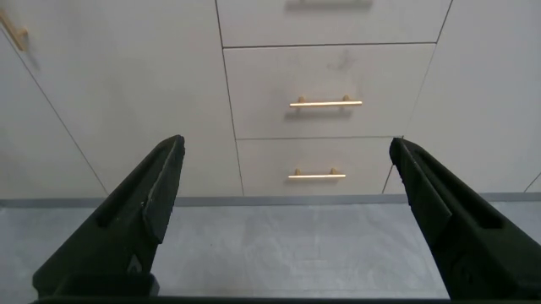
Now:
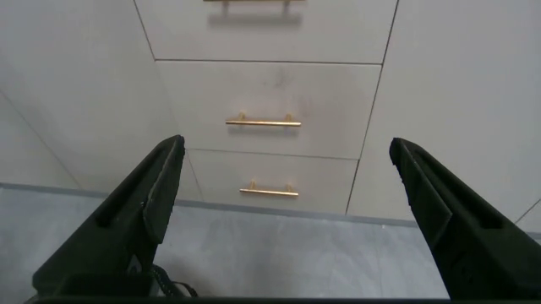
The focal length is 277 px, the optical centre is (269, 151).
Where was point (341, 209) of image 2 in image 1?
[379, 189]
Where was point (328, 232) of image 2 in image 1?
[365, 214]
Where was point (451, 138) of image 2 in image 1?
[484, 107]
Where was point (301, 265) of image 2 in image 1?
[348, 246]
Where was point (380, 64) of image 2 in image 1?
[435, 43]
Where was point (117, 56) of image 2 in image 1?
[186, 45]
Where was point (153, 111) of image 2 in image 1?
[211, 101]
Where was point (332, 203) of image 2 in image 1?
[370, 183]
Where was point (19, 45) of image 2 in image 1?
[80, 39]
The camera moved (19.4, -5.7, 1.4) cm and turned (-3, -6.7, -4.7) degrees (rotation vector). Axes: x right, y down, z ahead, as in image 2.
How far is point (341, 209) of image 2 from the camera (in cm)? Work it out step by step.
In image 1: (379, 189)
Lens distortion: small
Without the rotation = (379, 189) rotated by (3, 6.7, 4.7) degrees = (414, 187)
Shift in x = 414 - 341 = 73 px
Pixels from centre = 414 - 269 = 145 px
Depth = (focal length * move right - pixels from centre * move ahead) / shift = (277 * 19.4 - 145 * 1.4) / 73 = (5373.8 - 203) / 73 = 5170.8 / 73 = 70.8 cm
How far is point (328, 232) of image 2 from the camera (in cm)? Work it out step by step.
In image 1: (365, 214)
Lens distortion: small
Without the rotation = (365, 214) rotated by (3, 6.7, 4.7) degrees = (396, 211)
Shift in x = 396 - 328 = 68 px
Pixels from centre = 396 - 269 = 127 px
Depth = (focal length * move right - pixels from centre * move ahead) / shift = (277 * 19.4 - 127 * 1.4) / 68 = (5373.8 - 177.8) / 68 = 5196 / 68 = 76.4 cm
